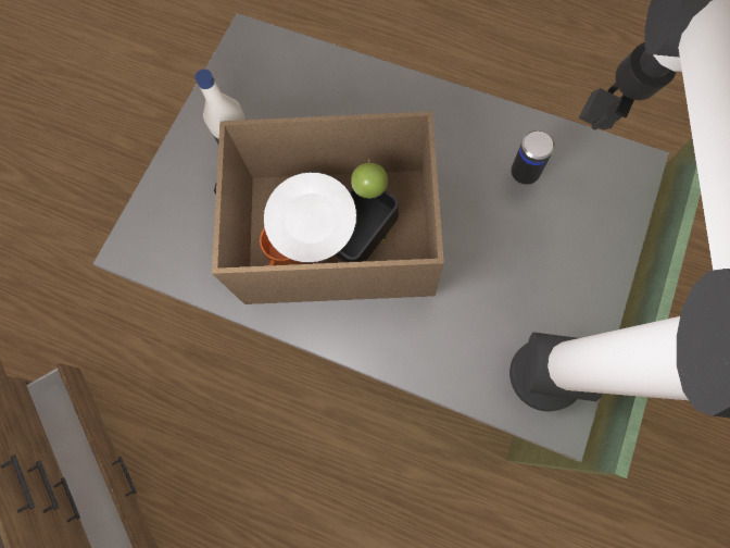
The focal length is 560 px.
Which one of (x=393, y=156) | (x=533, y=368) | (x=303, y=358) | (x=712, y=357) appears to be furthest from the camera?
(x=303, y=358)

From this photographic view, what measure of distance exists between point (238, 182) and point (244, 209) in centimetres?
6.6

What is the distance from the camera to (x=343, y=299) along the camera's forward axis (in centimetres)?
116.8

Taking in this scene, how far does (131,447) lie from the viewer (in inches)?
76.72

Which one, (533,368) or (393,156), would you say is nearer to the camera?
(533,368)

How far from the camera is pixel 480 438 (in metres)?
1.894

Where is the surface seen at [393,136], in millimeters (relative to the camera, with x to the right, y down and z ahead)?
(58, -273, 1109)

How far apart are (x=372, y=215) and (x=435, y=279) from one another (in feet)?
0.732

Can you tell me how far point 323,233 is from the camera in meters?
1.101

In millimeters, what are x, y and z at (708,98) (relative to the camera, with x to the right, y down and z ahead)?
(331, -169, 528)

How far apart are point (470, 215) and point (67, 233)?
1696 millimetres

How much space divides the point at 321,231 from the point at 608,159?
670 millimetres

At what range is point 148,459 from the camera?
1.934 m

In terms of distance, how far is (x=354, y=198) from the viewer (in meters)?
1.165

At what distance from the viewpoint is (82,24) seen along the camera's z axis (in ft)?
8.180

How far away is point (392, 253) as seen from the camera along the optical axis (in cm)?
119.5

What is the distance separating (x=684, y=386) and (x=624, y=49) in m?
2.309

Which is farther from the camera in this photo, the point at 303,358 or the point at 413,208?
the point at 303,358

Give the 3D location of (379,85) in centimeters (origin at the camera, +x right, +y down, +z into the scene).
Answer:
(3.5, -44.6, 132.3)

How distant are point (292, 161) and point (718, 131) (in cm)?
85.0

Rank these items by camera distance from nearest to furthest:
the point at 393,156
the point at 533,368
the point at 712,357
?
the point at 712,357
the point at 533,368
the point at 393,156

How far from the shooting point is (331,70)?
134.2 cm
